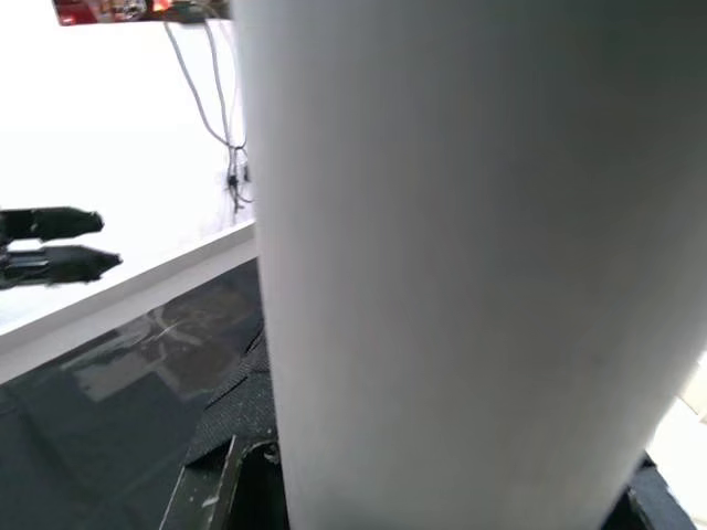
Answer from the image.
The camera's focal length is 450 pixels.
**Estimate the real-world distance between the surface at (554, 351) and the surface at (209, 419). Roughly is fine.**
5 cm

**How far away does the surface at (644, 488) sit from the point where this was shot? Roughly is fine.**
6 cm

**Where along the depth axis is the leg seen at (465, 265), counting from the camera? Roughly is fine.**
4 cm

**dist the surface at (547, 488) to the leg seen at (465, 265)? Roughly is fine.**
3 cm

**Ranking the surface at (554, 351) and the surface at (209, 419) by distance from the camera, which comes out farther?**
the surface at (209, 419)

